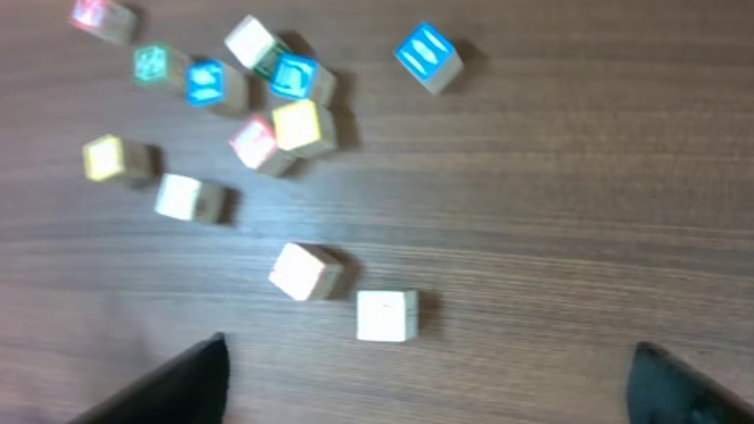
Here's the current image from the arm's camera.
From the camera's view, relative to the yellow-faced cube located at 303,121, the blue-faced cube located at 424,53 is on the right.
Vertical direction of the blue-faced cube located at 424,53 from the cream cube located at 386,307 in the frame: up
In the photo, the red-faced cube located at 265,158 appears, relative to the blue-faced cube located at 424,53, more to the left.
To reach the cream cube located at 386,307, the red-faced cube located at 265,158 would have to move horizontally in the image, toward the right.
Along the image's vertical axis, the yellow-faced cube located at 303,121 is displaced from the cream cube located at 386,307 in this direction: up.
